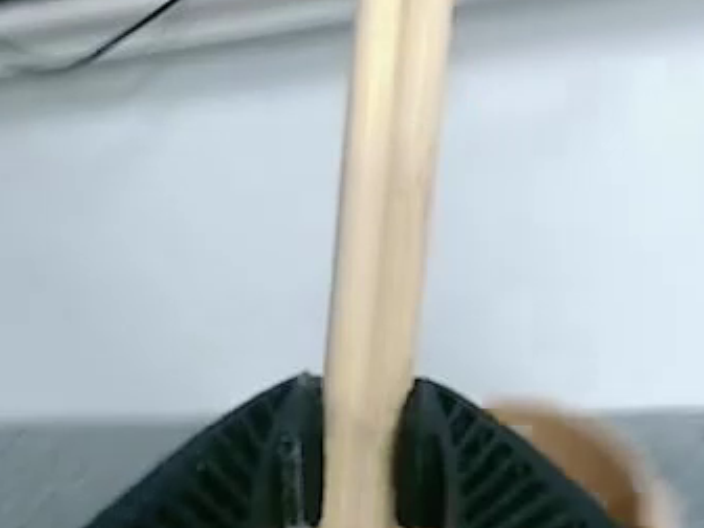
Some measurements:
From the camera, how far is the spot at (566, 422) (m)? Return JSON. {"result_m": 0.223}
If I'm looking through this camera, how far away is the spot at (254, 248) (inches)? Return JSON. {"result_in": 20.0}
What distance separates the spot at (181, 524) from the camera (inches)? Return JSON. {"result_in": 3.9}
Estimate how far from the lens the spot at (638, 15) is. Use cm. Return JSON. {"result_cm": 38.4}
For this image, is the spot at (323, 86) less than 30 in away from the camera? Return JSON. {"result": true}
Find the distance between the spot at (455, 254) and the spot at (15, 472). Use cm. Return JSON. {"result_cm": 30.7}
